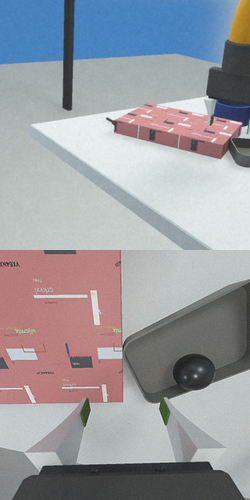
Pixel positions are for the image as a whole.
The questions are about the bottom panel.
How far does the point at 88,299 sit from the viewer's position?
0.320 ft

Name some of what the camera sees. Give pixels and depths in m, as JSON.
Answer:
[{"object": "tray", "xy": [190, 335], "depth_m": 0.138}, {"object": "box", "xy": [60, 326], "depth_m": 0.107}, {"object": "ball", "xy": [193, 372], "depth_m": 0.118}]

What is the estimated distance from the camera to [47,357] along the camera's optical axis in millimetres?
120

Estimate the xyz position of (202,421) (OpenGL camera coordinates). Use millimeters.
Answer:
(141, -84, -212)

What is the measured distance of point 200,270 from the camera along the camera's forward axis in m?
0.113

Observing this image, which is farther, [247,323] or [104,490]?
[247,323]

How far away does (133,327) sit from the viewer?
13.6 cm

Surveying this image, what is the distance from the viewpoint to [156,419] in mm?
208

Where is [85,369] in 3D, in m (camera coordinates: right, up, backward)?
(-0.043, 0.006, -0.127)

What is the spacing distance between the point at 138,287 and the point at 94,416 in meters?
0.192

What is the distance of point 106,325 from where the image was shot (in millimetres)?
107

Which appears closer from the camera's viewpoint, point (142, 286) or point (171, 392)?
point (142, 286)

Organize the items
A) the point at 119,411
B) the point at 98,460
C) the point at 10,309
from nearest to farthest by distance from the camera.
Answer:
the point at 10,309, the point at 119,411, the point at 98,460

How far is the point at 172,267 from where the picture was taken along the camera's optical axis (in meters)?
0.112

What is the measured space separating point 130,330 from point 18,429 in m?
0.263

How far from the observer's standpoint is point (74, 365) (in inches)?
4.90

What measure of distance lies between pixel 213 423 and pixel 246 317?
0.177 m

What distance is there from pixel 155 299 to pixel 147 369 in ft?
0.265
